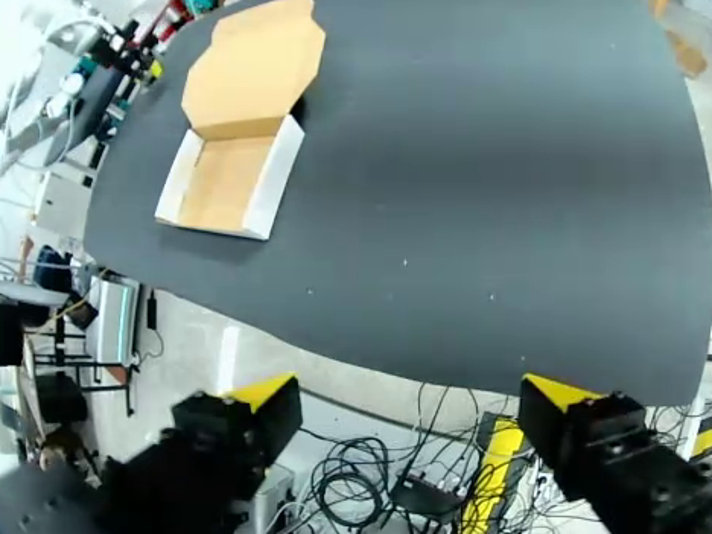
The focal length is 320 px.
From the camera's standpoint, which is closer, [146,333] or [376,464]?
[376,464]

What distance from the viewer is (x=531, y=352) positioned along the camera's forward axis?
0.243 metres

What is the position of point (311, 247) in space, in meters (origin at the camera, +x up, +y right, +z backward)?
(0.021, -0.048, -0.335)

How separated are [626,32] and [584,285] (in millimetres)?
409

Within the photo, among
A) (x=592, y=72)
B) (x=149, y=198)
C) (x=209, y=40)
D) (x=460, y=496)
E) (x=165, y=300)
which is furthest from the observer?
(x=165, y=300)

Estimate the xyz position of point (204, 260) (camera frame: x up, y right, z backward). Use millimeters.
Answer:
(7, -203, -392)

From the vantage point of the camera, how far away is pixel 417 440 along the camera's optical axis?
2.854 feet

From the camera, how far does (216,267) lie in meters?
0.381

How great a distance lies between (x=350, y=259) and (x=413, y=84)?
22.2 centimetres

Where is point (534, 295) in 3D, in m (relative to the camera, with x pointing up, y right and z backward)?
(-0.027, 0.157, -0.250)

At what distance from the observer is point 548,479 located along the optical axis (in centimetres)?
74.2

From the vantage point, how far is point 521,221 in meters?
0.265

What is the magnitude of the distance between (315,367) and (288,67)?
993mm

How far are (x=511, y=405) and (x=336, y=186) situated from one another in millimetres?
888

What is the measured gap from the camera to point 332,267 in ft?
1.059

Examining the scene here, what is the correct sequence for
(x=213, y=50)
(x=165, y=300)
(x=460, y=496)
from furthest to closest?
(x=165, y=300) > (x=460, y=496) > (x=213, y=50)

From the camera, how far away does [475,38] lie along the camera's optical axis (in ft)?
1.043

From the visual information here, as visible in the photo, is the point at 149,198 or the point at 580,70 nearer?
the point at 580,70

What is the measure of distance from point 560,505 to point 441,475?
19.34 inches

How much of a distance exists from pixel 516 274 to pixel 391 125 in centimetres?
20.9

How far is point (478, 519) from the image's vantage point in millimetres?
775

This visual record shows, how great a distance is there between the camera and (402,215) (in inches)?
12.07

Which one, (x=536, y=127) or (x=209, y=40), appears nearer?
(x=536, y=127)
